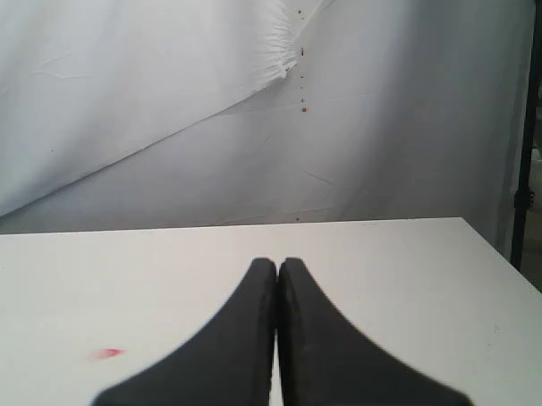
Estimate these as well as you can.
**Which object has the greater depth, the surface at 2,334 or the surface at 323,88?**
The more distant is the surface at 323,88.

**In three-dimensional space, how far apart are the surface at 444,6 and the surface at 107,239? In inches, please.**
~29.7 inches

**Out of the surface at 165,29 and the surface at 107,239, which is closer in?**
The surface at 107,239, by the look of it.

